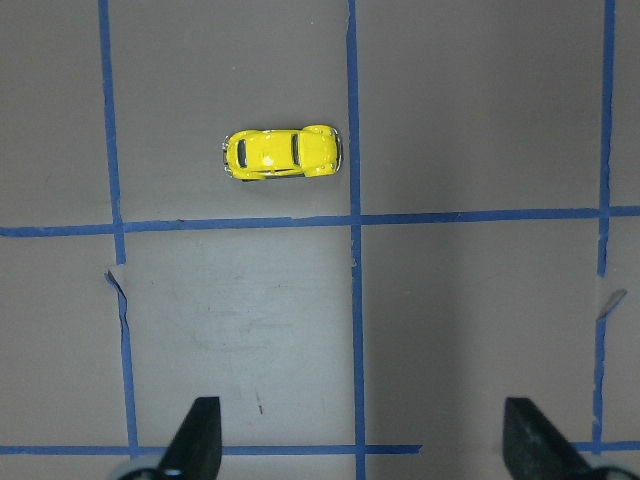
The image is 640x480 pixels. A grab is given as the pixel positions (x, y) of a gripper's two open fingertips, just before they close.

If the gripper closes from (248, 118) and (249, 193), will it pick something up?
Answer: Yes

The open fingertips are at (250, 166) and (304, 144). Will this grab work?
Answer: No

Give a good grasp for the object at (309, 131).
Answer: [[280, 120], [286, 187]]

